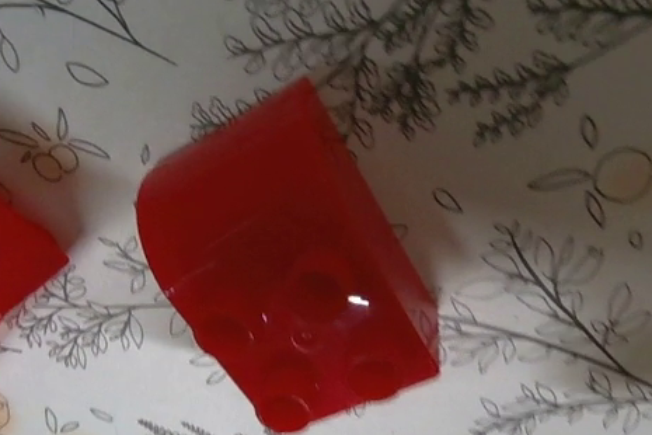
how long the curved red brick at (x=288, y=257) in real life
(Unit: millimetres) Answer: 49
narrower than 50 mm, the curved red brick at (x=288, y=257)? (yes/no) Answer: yes
